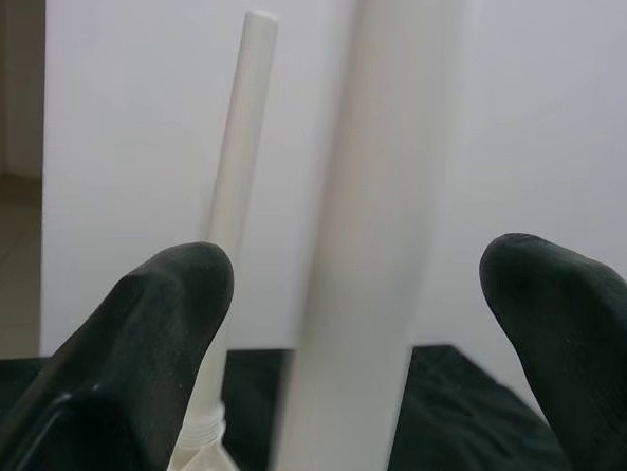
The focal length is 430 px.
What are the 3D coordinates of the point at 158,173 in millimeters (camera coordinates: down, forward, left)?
(-72, 500, 179)

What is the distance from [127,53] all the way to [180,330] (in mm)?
473

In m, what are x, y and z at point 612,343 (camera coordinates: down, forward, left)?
(0.016, 0.063, -0.044)

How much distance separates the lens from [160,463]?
0.067m

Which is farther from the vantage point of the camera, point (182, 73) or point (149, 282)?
point (182, 73)

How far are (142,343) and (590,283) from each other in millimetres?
71

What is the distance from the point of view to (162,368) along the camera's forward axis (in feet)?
0.217

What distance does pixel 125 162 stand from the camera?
48.8 centimetres

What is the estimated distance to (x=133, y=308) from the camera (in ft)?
0.216

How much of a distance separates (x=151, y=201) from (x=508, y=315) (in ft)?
1.570

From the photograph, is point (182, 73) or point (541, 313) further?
point (182, 73)

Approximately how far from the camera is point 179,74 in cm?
47.6

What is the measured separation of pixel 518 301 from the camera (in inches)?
3.39

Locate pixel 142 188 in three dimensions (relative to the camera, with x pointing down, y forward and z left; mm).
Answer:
(-54, 501, 197)

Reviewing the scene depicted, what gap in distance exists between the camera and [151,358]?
0.063 meters

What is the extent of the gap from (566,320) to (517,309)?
0.014 metres

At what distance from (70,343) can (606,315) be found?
79 millimetres

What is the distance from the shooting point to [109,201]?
495 mm

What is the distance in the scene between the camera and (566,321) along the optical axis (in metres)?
0.073
